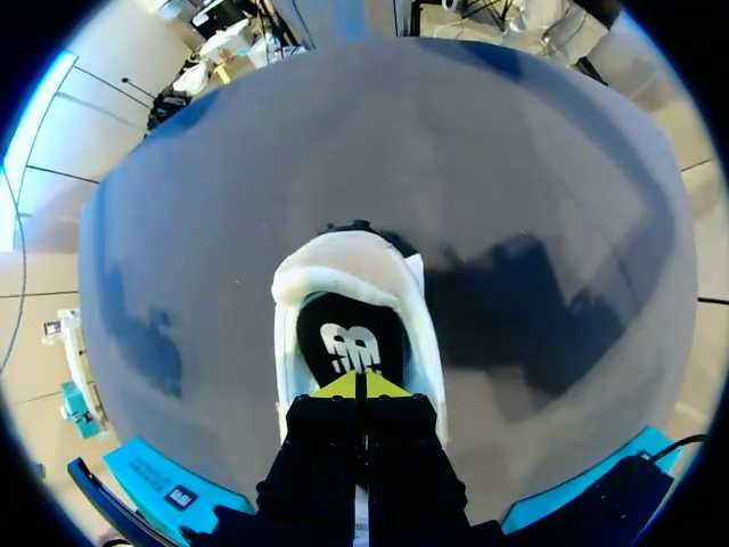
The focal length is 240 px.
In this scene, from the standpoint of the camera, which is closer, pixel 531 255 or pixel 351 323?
pixel 351 323

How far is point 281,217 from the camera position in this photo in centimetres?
21.0

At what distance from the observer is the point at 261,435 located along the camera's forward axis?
21.8 centimetres

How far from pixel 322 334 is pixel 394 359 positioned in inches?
1.58

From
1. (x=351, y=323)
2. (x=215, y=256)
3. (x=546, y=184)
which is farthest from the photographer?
(x=215, y=256)

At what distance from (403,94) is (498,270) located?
0.647 ft

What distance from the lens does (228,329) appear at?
0.220 meters

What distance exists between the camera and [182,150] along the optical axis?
0.235 meters

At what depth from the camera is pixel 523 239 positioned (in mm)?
177

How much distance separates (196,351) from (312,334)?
0.213m

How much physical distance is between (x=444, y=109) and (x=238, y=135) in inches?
9.04

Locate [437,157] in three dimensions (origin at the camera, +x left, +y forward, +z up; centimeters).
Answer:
(-6.7, 18.8, 10.8)

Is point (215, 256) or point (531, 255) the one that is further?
point (215, 256)

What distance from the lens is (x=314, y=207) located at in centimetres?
20.5

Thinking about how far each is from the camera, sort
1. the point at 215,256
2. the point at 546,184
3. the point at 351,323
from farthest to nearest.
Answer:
the point at 215,256 → the point at 546,184 → the point at 351,323

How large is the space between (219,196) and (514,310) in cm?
31.7

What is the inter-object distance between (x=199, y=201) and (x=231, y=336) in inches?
6.37

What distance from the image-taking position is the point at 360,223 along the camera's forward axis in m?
0.189

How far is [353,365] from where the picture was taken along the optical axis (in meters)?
0.123

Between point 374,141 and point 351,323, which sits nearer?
point 351,323

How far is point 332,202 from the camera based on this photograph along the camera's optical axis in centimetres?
20.3

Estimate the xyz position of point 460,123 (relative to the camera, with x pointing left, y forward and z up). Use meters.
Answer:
(-0.095, 0.184, 0.151)

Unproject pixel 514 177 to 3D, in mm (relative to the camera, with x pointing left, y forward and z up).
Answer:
(-141, 177, 95)
